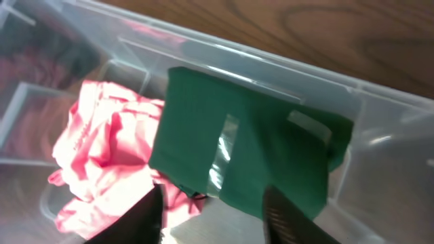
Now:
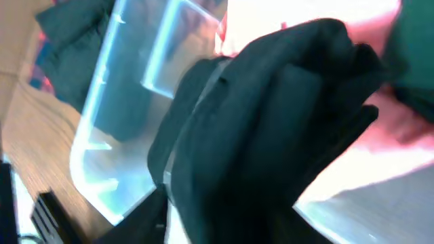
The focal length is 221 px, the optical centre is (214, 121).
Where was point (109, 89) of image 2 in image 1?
out of view
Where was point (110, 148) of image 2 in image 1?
out of view
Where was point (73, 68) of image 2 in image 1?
out of view
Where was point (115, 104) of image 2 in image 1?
out of view
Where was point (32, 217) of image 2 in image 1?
out of view
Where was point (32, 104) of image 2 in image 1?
out of view
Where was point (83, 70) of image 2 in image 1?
out of view
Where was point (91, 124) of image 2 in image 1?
out of view
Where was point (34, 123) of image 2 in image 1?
out of view
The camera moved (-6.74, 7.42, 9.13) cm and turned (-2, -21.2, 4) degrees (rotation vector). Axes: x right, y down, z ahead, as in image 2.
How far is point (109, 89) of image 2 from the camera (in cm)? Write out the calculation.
Same point in image 1: out of view, so can't triangulate
Estimated depth ~ 17.3 cm
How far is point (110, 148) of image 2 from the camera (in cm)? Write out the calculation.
Same point in image 1: out of view, so can't triangulate
Estimated depth ~ 19.0 cm
